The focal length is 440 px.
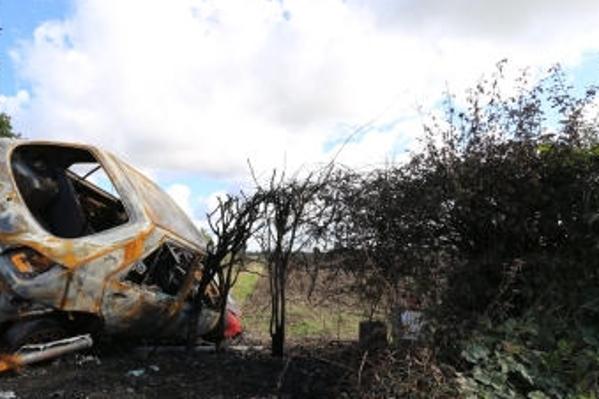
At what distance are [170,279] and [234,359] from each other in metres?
1.00

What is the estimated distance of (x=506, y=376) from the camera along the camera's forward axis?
2.83 meters

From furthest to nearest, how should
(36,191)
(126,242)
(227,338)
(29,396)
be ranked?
(227,338) → (36,191) → (126,242) → (29,396)

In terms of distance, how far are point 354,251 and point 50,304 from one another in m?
2.50

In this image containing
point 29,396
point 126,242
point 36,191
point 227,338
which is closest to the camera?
point 29,396

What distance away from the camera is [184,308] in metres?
4.07

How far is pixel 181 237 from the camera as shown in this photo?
4155mm

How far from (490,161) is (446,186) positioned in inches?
14.8

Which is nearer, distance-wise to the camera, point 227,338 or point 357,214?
point 357,214

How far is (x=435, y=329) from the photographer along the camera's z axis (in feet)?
10.1

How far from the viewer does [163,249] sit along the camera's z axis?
4.08 meters

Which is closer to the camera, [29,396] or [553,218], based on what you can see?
[29,396]

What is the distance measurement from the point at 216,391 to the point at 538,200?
2.89m

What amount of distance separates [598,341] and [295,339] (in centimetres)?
401

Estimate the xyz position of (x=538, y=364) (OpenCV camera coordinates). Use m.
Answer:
(1.57, 1.13, 3.10)

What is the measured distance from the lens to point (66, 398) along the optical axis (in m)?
2.80

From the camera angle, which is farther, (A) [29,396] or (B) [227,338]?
(B) [227,338]

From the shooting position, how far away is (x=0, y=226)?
2873mm

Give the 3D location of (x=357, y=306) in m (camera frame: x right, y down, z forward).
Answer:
(0.50, 0.99, 3.99)

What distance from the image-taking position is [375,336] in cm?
341

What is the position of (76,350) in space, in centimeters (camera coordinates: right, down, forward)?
(-190, 129, 337)

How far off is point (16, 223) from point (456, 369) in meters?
3.18

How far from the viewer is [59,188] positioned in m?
4.33
